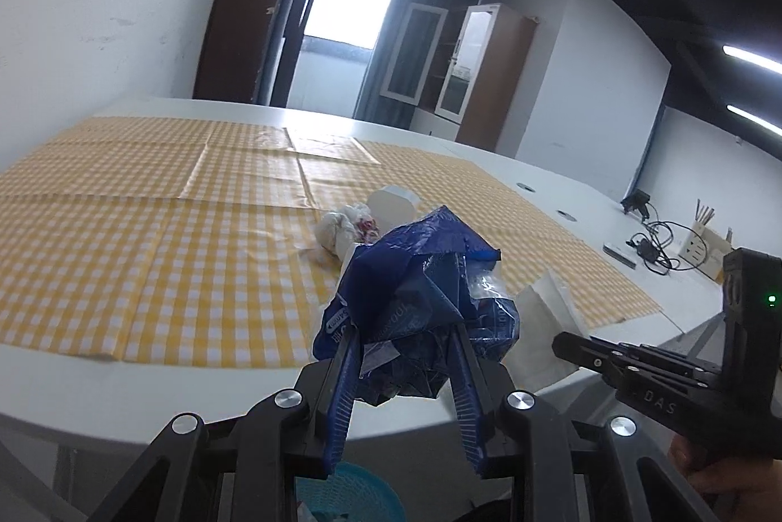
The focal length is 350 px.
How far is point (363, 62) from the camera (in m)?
3.44
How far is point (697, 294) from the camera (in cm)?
72.9
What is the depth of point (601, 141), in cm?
280.5
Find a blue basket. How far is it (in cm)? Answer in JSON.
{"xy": [353, 491], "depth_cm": 64.1}
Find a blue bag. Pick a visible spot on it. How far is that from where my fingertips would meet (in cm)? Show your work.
Where the fingertips would meet: pixel (403, 342), depth ≈ 13.1 cm
Blue bag: pixel (428, 277), depth ≈ 12.3 cm
Forward = object depth − fingertip depth = 12.3 − 13.1 = -0.8 cm
Right of the fingertips ≈ 0.9 cm
Down from the fingertips ≈ -2.6 cm
Distance = √(forward² + right² + down²) = √((-0.8)² + 0.9² + (-2.6)²) = 2.9 cm
